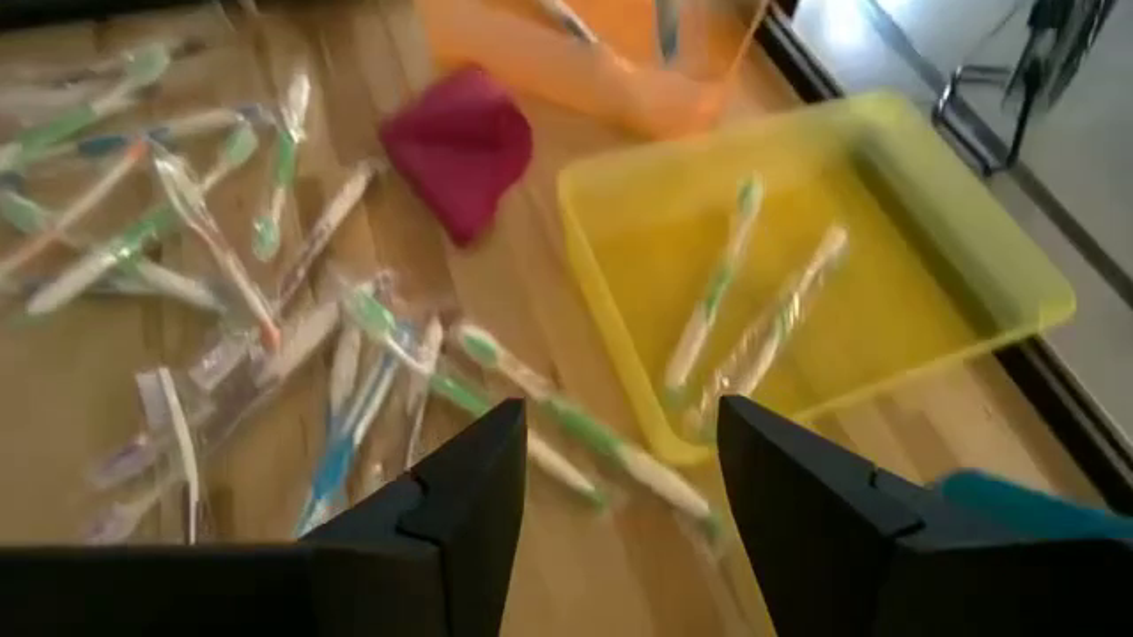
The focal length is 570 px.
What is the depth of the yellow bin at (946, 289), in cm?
36.4
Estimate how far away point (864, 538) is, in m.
0.06
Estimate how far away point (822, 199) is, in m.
0.42
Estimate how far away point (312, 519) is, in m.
0.29
